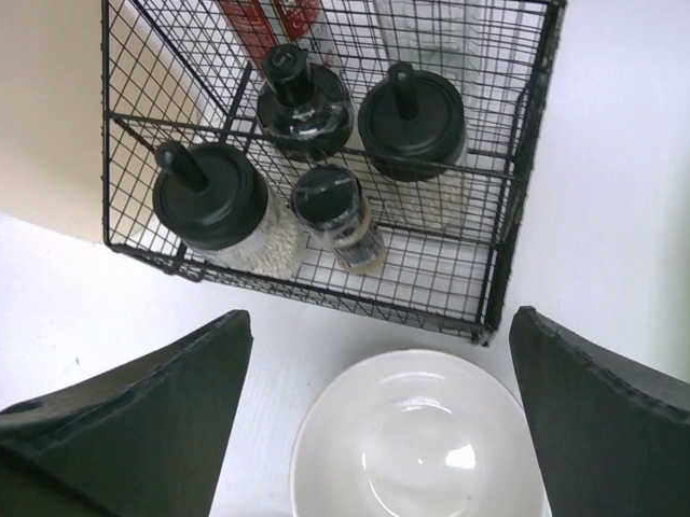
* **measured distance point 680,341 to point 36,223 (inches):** 20
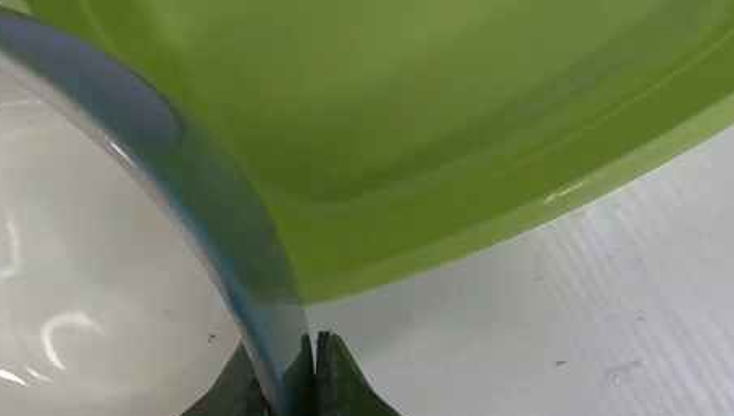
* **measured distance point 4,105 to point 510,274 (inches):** 8
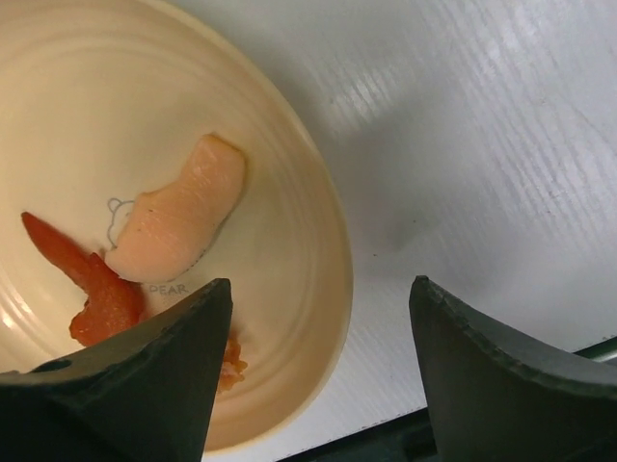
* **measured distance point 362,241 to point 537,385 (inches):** 4
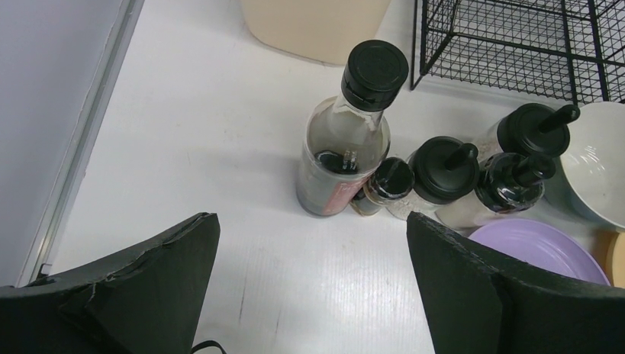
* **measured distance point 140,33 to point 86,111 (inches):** 5
